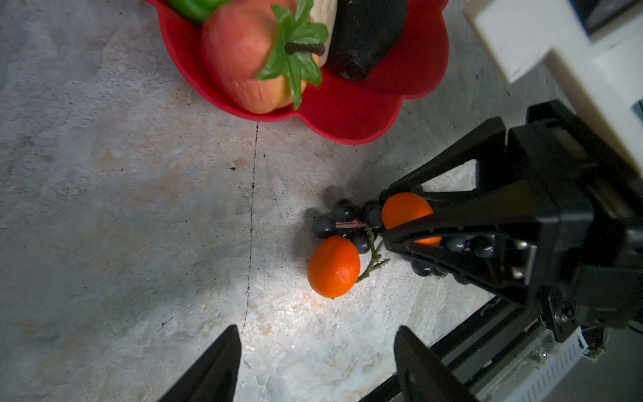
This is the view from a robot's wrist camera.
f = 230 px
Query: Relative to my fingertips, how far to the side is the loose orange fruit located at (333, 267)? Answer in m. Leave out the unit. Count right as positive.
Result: +0.013
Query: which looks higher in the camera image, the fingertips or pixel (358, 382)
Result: the fingertips
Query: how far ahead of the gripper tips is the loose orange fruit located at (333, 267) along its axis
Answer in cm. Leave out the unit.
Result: 5.9
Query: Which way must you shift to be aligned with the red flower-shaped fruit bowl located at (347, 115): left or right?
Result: right
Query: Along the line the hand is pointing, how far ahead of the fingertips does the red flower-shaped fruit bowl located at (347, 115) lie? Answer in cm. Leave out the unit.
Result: 12.1
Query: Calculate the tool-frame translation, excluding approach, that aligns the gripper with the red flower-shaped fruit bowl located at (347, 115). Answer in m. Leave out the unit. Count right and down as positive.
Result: (+0.026, -0.069)
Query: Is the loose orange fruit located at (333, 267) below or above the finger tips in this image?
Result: above
